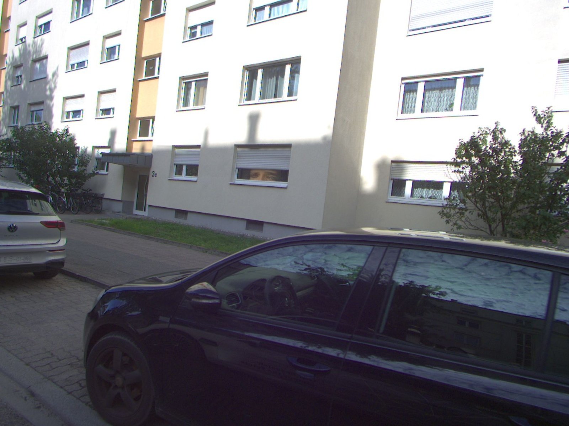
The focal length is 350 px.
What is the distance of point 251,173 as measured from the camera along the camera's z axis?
12.6m

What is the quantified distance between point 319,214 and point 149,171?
979cm

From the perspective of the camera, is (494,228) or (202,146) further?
(202,146)

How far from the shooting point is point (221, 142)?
13195mm

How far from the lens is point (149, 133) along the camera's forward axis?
17582 millimetres

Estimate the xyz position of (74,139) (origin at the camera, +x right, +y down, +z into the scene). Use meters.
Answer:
(-10.77, -3.63, 17.98)

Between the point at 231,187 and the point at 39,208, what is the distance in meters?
7.99

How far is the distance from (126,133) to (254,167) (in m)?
7.95

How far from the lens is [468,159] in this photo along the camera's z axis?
9616 mm

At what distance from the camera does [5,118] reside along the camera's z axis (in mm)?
25196

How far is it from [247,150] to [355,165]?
3845 millimetres

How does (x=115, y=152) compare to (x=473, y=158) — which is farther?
(x=115, y=152)

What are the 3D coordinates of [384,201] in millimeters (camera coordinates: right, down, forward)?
(3490, -393, 12235)

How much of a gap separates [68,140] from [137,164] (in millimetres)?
7326

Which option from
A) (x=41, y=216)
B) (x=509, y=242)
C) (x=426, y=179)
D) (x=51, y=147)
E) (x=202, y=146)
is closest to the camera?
(x=41, y=216)

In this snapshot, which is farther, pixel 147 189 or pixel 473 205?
pixel 147 189

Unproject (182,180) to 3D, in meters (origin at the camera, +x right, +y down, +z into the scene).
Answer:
(-4.16, -1.28, 14.29)

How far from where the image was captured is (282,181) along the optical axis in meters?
12.0

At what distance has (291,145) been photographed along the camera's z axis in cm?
1164

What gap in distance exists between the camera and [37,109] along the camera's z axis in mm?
22707

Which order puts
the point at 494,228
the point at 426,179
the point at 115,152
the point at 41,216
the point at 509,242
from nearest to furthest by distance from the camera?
the point at 41,216
the point at 509,242
the point at 494,228
the point at 426,179
the point at 115,152

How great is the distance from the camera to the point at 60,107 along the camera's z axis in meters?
20.5

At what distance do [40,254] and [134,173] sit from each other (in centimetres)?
1304
